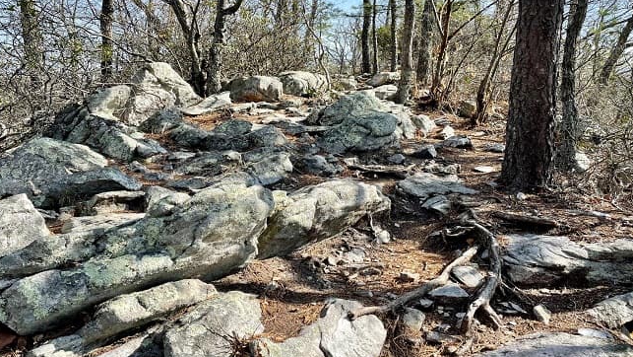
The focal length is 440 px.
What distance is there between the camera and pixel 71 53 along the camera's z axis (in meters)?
6.30

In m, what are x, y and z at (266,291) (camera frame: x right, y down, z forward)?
(-0.37, 0.82, 3.20)

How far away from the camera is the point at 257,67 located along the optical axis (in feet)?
37.0

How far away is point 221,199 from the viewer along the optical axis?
10.2 feet

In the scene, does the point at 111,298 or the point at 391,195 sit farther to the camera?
the point at 391,195

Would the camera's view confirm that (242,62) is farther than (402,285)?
Yes

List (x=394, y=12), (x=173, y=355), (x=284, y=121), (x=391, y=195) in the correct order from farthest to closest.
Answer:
(x=394, y=12) → (x=284, y=121) → (x=391, y=195) → (x=173, y=355)

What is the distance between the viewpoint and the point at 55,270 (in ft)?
8.92

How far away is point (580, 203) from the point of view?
4.50m

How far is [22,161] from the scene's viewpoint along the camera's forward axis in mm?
4570

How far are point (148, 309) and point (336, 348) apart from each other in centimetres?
115

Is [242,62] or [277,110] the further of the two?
[242,62]

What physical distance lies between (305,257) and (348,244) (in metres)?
0.46

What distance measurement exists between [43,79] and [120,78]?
2162mm

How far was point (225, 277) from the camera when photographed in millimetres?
3253

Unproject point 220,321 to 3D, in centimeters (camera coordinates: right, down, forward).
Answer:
(-57, 83, 255)

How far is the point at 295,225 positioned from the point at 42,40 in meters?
4.93

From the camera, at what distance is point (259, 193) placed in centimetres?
330

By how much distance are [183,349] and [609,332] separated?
256 centimetres

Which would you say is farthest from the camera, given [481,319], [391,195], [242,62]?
[242,62]

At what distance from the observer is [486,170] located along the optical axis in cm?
575

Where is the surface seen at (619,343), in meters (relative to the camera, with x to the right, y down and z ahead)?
(1.77, 0.96, 2.65)

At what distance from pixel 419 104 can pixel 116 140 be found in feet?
21.8
